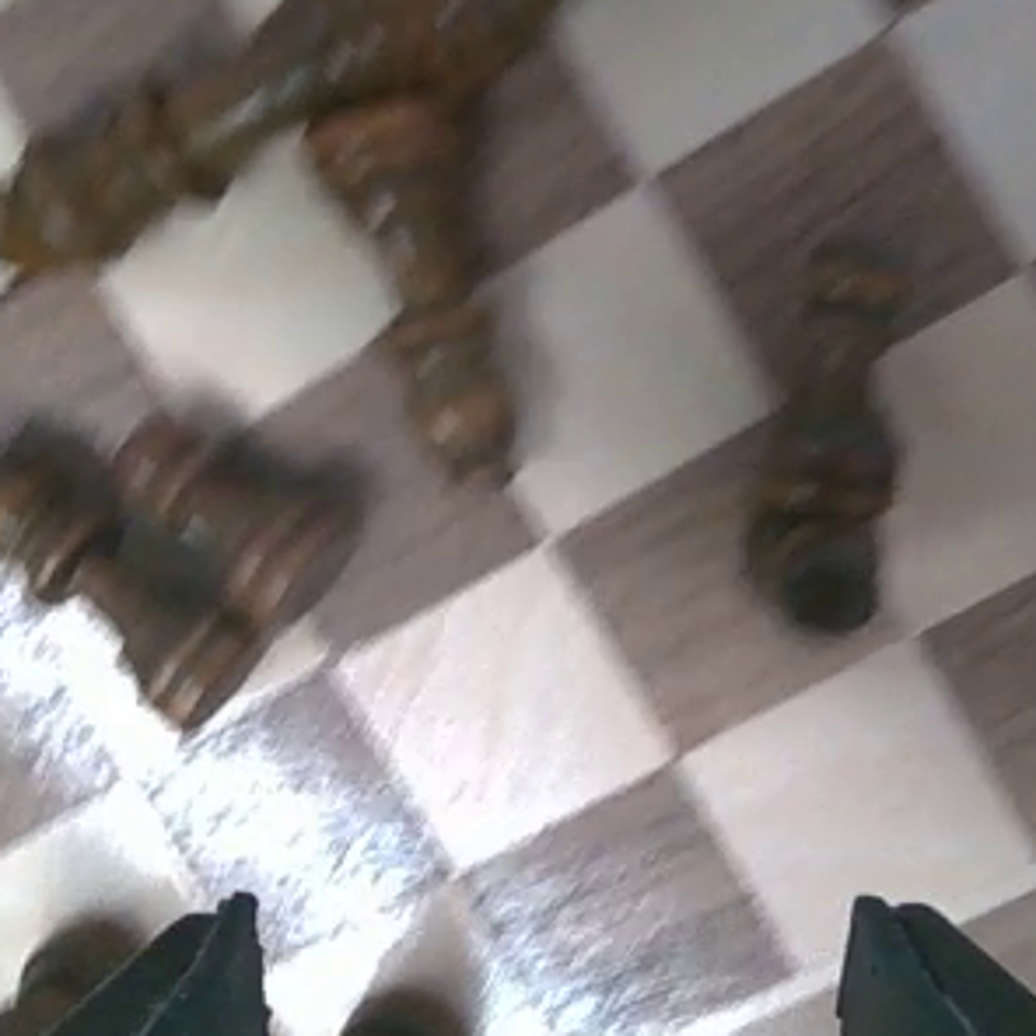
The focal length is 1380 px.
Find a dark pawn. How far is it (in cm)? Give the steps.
Pixel: (827, 474)
Endpoints: (804, 627), (858, 243)
Span in the image = sqrt((858 - 804)^2 + (627 - 243)^2) = 388 px
Actual span ≈ 4.0 cm
Depth = focal length * actual span / span in the image = 1380 * 4.0 / 388 = 14.2 cm
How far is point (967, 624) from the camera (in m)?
0.155
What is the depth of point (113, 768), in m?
0.172
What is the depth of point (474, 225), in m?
0.157
